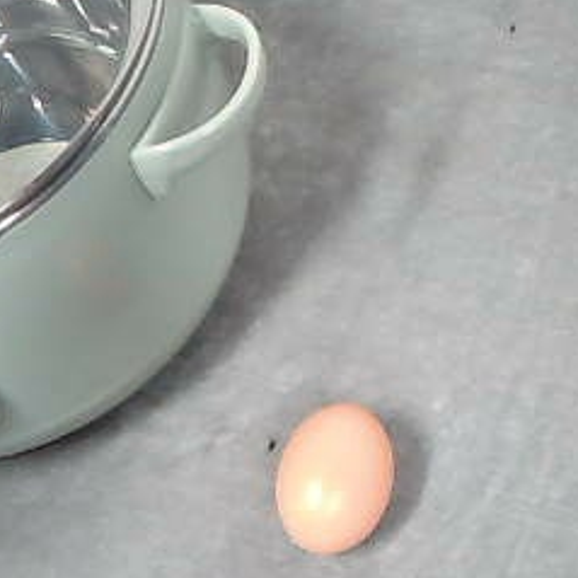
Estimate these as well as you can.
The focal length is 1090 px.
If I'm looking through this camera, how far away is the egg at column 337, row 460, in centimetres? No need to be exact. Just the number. 39
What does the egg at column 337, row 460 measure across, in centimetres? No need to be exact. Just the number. 4
